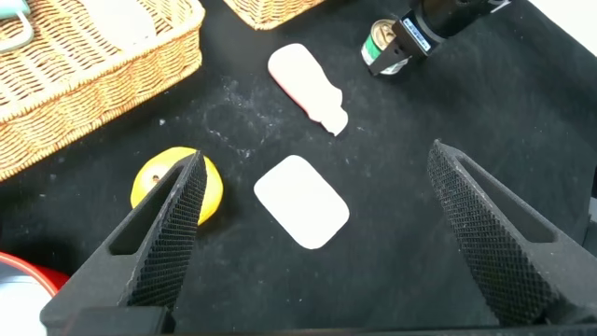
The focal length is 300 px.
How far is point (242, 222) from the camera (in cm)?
28.4
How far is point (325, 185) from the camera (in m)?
0.311
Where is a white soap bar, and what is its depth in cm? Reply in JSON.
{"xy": [297, 196], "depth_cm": 29.4}
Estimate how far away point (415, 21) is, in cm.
32.6
